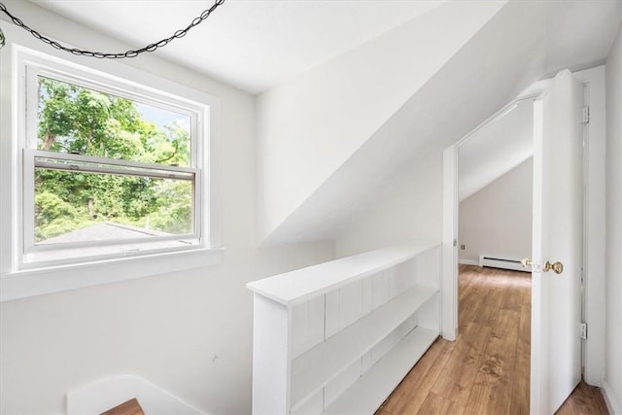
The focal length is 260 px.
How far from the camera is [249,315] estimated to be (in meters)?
2.02

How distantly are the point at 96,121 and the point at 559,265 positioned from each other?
251 cm

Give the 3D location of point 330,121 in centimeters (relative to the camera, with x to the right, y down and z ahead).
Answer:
(12, -50, 152)

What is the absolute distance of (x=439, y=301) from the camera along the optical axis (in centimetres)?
229

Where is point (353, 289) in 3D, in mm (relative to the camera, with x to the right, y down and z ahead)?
(274, 529, 1704)

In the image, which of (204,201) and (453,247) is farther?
(453,247)

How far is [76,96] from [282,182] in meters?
1.16

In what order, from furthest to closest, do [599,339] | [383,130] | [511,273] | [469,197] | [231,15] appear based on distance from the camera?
[469,197] → [511,273] → [599,339] → [383,130] → [231,15]

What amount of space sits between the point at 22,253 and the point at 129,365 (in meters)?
0.77

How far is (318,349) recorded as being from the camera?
1.39 meters

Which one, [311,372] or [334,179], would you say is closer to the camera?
[311,372]

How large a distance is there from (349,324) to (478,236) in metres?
4.30

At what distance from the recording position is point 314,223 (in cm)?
216

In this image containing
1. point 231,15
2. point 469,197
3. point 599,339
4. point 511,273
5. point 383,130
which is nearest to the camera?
point 231,15

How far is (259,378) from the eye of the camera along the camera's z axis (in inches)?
42.6

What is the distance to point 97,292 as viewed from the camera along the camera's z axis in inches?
51.4

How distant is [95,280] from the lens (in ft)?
4.22

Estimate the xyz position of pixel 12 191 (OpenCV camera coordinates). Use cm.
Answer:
(-124, -6, 109)

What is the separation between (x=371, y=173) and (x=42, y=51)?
5.93 feet

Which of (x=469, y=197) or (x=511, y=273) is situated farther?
(x=469, y=197)

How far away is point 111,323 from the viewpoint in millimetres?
1352

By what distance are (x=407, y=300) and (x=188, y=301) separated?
1568mm

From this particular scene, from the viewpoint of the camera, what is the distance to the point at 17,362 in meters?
1.11
